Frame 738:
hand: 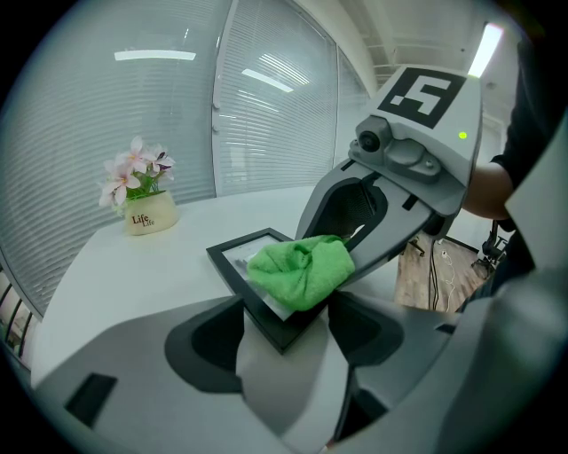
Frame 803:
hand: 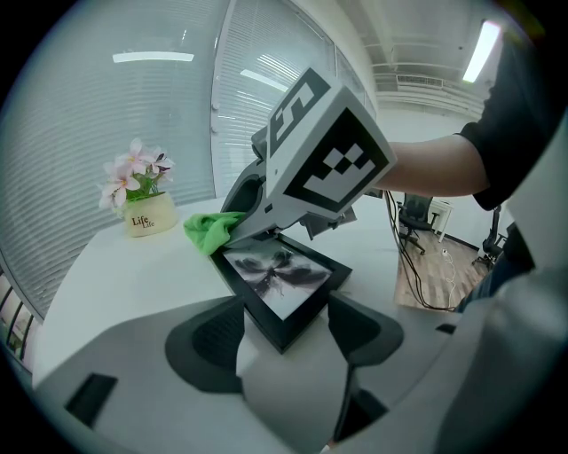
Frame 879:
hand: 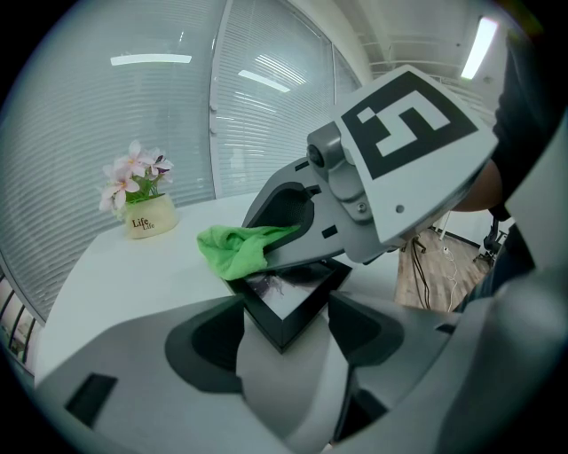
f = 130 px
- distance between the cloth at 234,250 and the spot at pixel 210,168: 50.4 centimeters
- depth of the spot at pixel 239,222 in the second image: 14.5 centimeters
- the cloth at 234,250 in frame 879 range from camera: 12.9 centimeters
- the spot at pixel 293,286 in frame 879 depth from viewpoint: 12.4 centimeters
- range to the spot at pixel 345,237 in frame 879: 9.6 centimeters
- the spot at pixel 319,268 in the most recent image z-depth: 14.6 centimeters
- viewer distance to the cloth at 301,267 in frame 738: 10.5 centimeters
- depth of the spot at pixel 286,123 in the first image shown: 62.9 centimeters
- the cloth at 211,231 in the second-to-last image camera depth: 14.1 centimeters
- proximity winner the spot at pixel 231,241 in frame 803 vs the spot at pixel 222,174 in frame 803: the spot at pixel 231,241 in frame 803
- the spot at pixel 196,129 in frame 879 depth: 38.4 centimeters
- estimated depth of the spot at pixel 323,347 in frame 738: 7.6 centimeters
